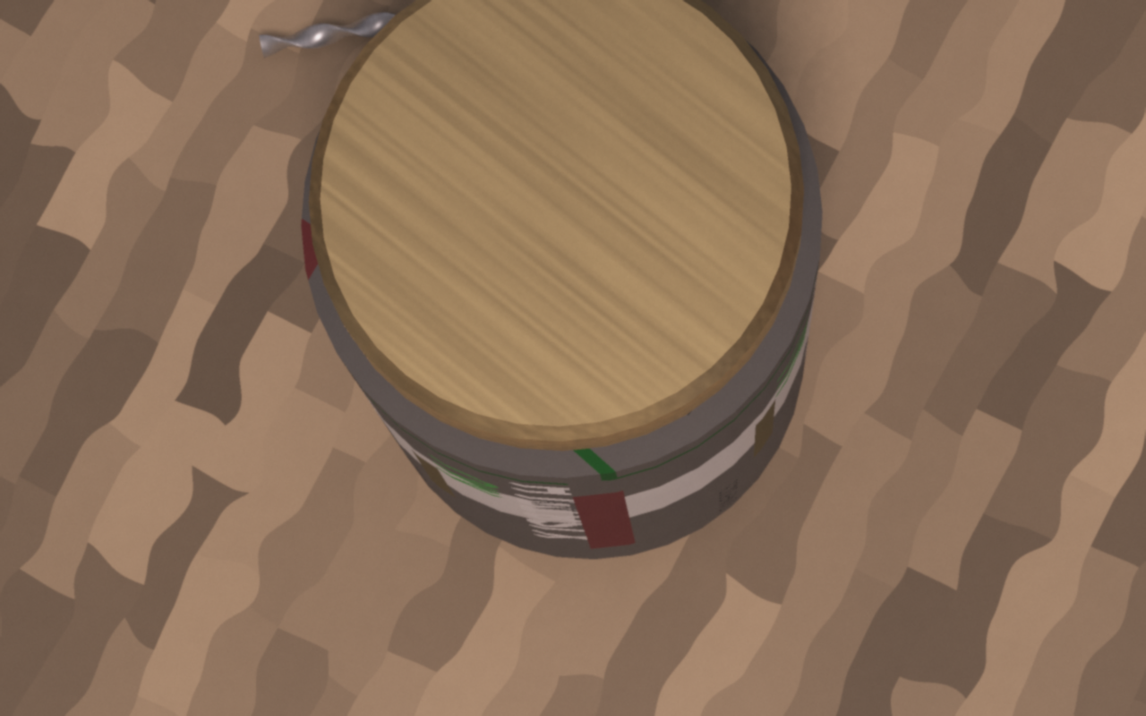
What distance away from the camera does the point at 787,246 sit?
537mm

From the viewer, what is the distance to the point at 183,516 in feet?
2.252

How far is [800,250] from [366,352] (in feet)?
0.231

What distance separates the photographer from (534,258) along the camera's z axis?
1.766ft

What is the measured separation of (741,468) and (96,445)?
135mm

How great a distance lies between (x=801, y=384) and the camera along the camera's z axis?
0.685 metres

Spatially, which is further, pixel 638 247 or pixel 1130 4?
pixel 1130 4

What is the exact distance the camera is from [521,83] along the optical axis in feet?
1.781

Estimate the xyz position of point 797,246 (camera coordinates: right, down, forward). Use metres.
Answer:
(0.034, -0.017, 0.539)

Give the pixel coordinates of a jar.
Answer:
(568, 261)

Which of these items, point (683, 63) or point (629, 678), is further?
point (629, 678)

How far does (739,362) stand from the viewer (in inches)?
21.21

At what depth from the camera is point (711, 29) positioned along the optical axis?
1.781 ft

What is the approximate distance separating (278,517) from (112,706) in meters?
0.048

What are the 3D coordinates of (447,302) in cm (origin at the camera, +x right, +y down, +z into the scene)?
(-1.9, -0.8, 53.8)

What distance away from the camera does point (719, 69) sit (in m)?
0.542

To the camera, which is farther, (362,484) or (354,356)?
(362,484)

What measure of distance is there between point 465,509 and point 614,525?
3.9cm
